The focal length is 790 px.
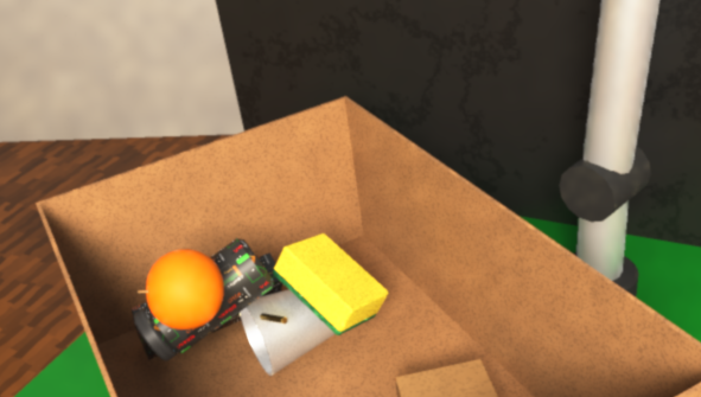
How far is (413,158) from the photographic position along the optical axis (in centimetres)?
90.8

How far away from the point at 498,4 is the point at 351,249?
383 millimetres

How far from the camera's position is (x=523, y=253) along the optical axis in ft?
2.507

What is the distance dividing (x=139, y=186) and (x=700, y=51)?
0.665m

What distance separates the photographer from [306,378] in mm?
912

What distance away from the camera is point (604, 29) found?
0.785 meters

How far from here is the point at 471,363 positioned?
2.754 ft

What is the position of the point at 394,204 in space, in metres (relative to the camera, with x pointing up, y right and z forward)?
(-0.008, 0.055, 1.003)

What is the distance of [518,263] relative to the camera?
779 millimetres

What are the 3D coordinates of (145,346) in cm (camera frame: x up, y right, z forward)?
(-17.5, -24.2, 93.1)

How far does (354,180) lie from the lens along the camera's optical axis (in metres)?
1.091

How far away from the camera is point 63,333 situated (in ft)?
7.532

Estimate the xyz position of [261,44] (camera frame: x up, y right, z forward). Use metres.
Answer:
(0.231, -0.134, 1.195)

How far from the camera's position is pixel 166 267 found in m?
0.776
